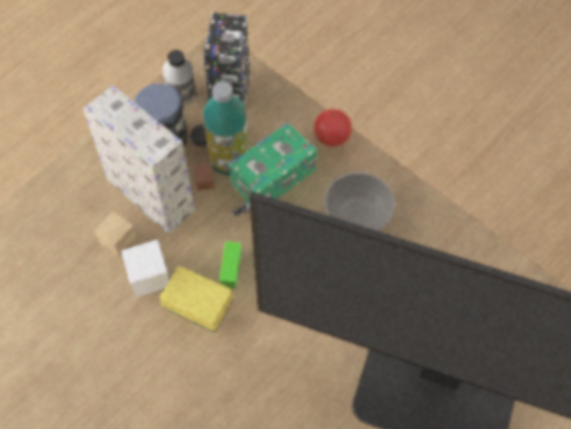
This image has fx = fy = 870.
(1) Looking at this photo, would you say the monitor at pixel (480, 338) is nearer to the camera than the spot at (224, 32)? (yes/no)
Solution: yes
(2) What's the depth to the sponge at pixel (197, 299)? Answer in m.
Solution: 1.34 metres
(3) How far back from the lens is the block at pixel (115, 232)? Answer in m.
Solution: 1.39 metres
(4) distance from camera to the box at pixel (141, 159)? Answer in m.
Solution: 1.26 metres
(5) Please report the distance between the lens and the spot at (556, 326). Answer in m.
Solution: 1.00 metres
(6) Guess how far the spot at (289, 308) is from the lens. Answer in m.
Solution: 1.24 metres
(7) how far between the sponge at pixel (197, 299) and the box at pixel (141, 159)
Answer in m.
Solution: 0.24 metres
